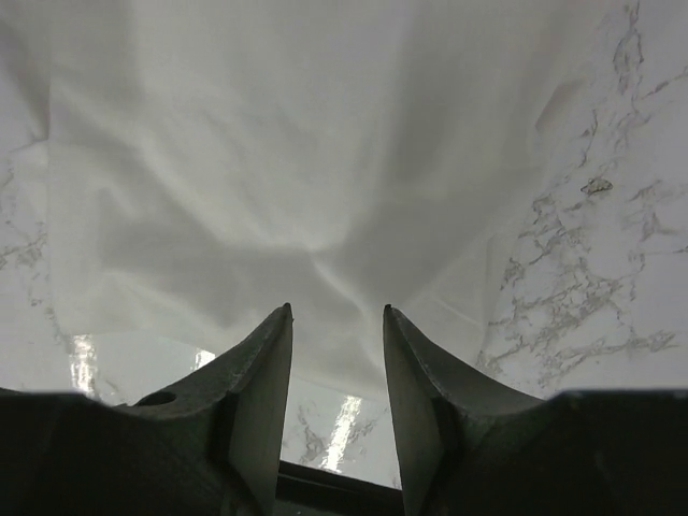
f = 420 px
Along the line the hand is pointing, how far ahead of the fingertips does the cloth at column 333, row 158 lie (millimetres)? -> Around 78 millimeters.
